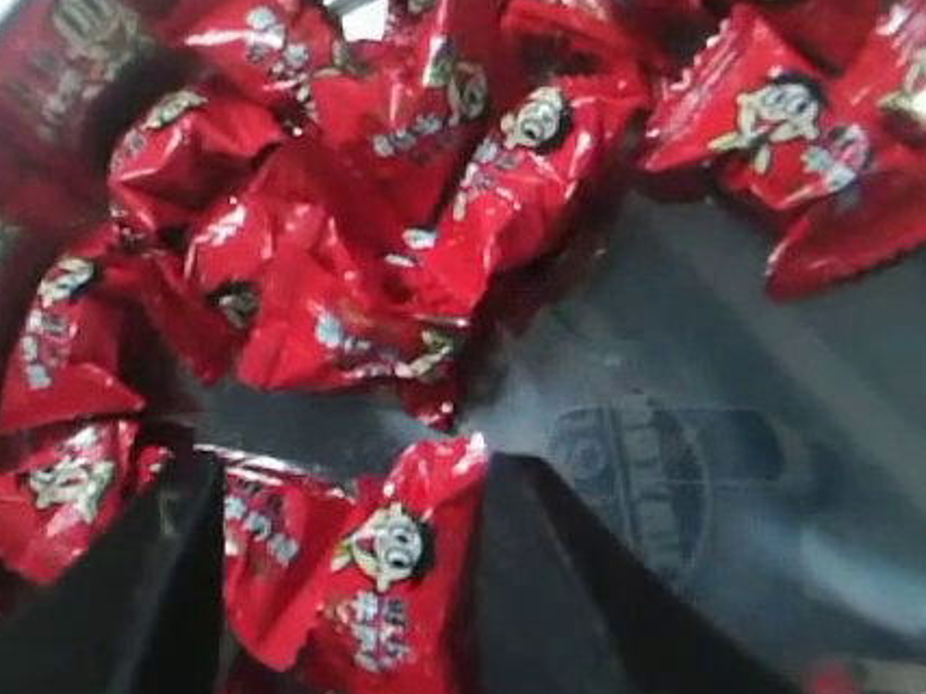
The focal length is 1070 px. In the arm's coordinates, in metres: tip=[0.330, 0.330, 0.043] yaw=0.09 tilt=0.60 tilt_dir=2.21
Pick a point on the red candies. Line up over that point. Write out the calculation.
Red candies: at (371, 575)
Going straight down, the gripper lands at: (438, 503)
Error right in the image ≈ -0.009 m
Error up in the image ≈ -0.010 m
Image right, in the arm's axes = (cos(yaw), sin(yaw)) = (cos(0.09), sin(0.09)) = (0.996, 0.090)
Image up, in the arm's axes = (-sin(yaw), cos(yaw)) = (-0.090, 0.996)
Move = error right · image right + error up · image up = -0.009 · (0.996, 0.090) + (-0.010) · (-0.090, 0.996) = (-0.008, -0.011) m
New position = tip + move = (0.330, 0.330) + (-0.008, -0.011) = (0.322, 0.319) m
Distance to move = √((-0.008)² + (-0.011)²) = 0.014 m
Lined up before the move (within 0.02 m)? 0.014 < 0.02, so yes
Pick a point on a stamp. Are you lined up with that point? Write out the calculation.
Stamp: at (649, 489)
Going straight down, the gripper lands at: (438, 503)
Error right in the image ≈ 0.028 m
Error up in the image ≈ 0.002 m
Image right, in the arm's axes = (cos(yaw), sin(yaw)) = (cos(0.09), sin(0.09)) = (0.996, 0.090)
Image up, in the arm's axes = (-sin(yaw), cos(yaw)) = (-0.090, 0.996)
Move = error right · image right + error up · image up = 0.028 · (0.996, 0.090) + 0.002 · (-0.090, 0.996) = (0.028, 0.005) m
New position = tip + move = (0.330, 0.330) + (0.028, 0.005) = (0.358, 0.335) m
Distance to move = √(0.028² + 0.005²) = 0.028 m
Lined up (within 0.02 m)? 0.028 ≥ 0.02, so no
